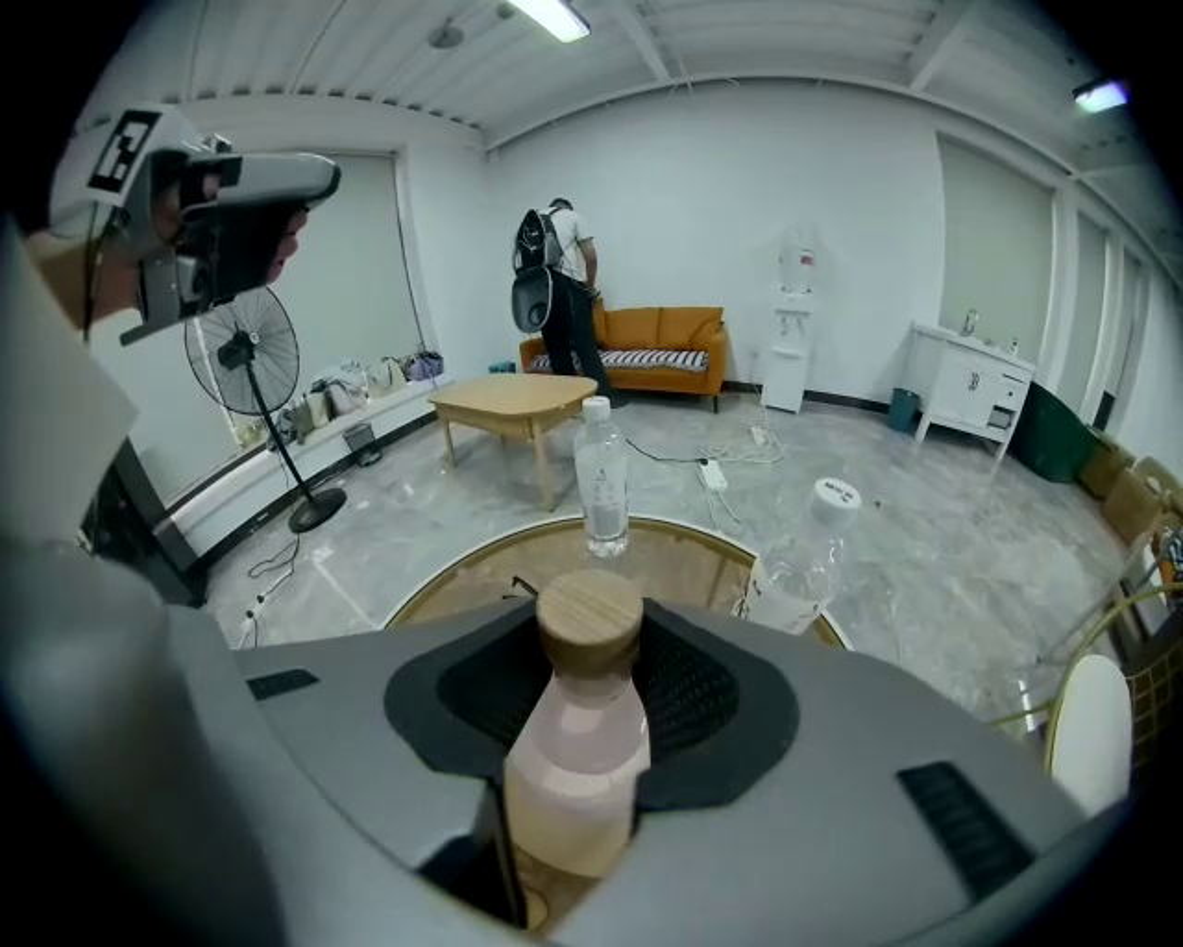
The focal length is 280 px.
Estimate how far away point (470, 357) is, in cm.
282.4
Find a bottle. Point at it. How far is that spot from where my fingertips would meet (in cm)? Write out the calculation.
Where the fingertips would meet: pixel (571, 601), depth: about 10.7 cm
Bottle: pixel (601, 461), depth: about 32.5 cm
Forward = object depth - fingertip depth = 32.5 - 10.7 = 21.8 cm
Right of the fingertips: about 2.2 cm
Down from the fingertips: about -6.1 cm
Distance = sqrt(forward^2 + right^2 + down^2) = sqrt(21.8^2 + 2.2^2 + (-6.1)^2) = 22.7 cm
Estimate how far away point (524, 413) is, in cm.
100.7
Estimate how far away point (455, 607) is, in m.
0.381
